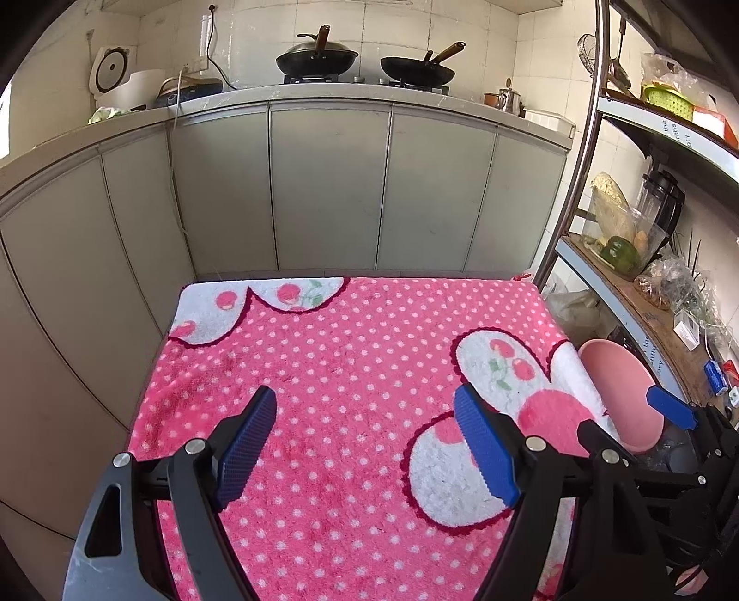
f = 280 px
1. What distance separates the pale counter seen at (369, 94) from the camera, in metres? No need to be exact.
0.69 m
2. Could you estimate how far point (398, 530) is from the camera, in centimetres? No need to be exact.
17 cm
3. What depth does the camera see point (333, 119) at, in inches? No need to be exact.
29 in
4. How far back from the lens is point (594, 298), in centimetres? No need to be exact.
61 cm
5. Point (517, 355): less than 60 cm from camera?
yep
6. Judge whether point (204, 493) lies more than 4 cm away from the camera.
yep
